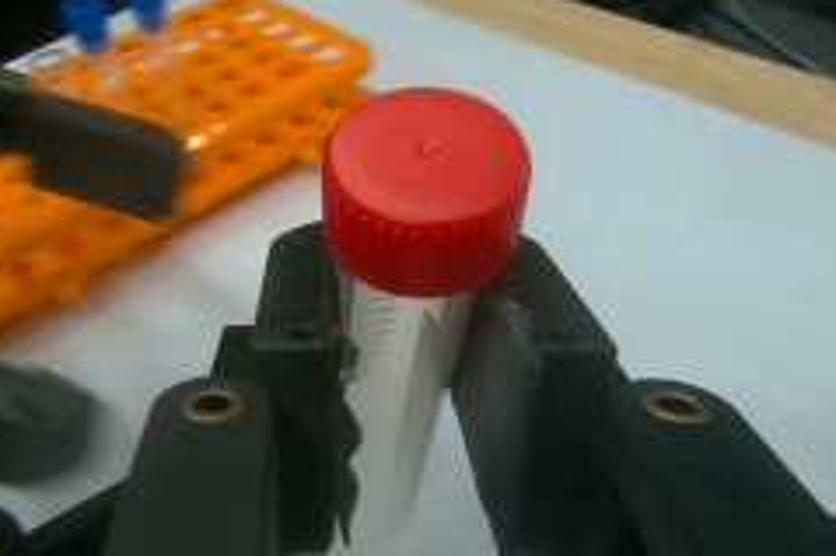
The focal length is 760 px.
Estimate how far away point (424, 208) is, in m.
0.074
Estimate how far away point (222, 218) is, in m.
0.372
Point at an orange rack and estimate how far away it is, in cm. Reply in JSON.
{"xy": [257, 89], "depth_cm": 37.3}
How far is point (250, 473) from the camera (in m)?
0.061
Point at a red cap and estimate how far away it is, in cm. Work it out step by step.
Position in the image: (424, 152)
Edge pixels: (426, 89), (426, 295)
Apparent span = 295 − 89 = 206 px
Physical span ≈ 2.3 cm
Distance from the camera = focal length × physical span / apparent span = 760 × 2.3 / 206 = 8.5 cm
